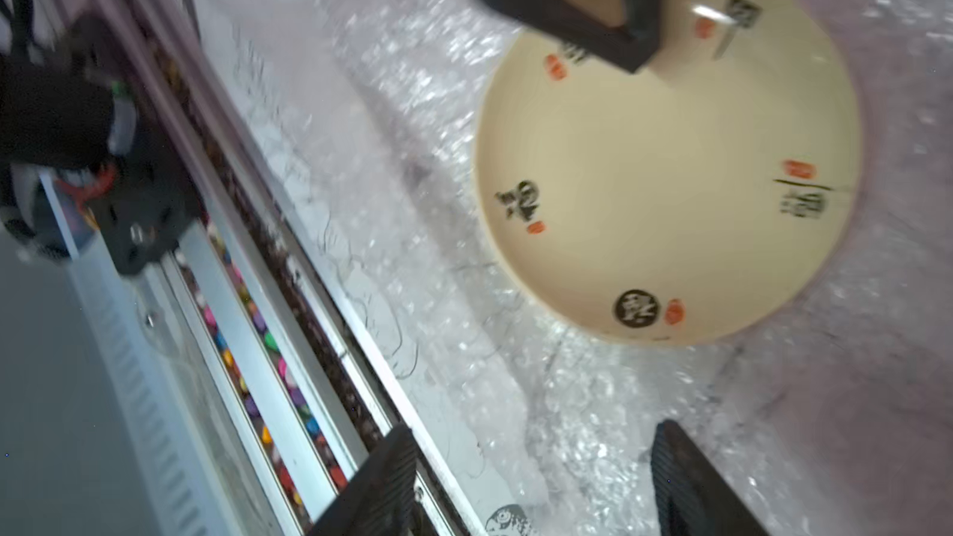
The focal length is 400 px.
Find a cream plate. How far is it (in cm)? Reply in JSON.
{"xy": [668, 186], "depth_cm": 18.3}
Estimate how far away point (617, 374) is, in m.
0.180
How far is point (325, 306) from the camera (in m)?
0.237
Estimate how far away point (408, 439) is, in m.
0.092
